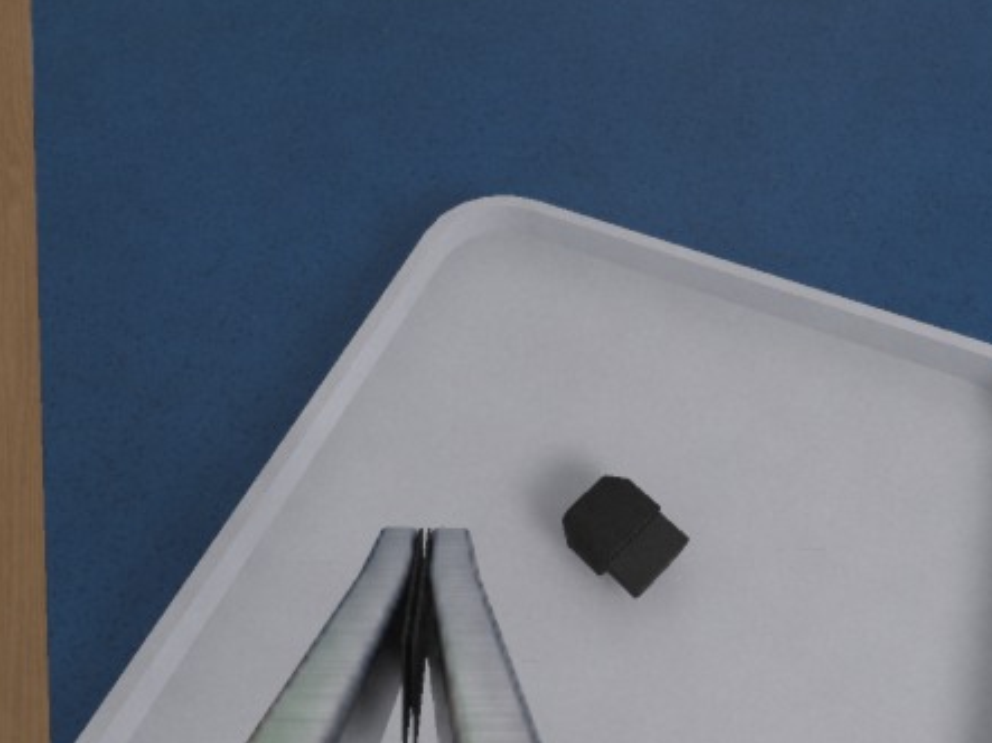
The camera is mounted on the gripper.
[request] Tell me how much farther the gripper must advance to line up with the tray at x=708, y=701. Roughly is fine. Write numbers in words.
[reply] Four centimetres
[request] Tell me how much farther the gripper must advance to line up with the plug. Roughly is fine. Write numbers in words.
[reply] Six centimetres
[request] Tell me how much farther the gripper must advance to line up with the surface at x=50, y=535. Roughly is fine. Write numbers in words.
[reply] Eight centimetres
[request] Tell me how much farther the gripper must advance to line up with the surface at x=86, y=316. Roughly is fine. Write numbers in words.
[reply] Fifteen centimetres
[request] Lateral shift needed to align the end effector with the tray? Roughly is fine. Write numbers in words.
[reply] Eight centimetres right
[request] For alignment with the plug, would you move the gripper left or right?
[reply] Right
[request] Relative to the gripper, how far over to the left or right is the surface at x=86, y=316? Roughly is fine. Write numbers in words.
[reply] Fifteen centimetres left
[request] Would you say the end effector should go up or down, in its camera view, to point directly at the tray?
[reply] Down
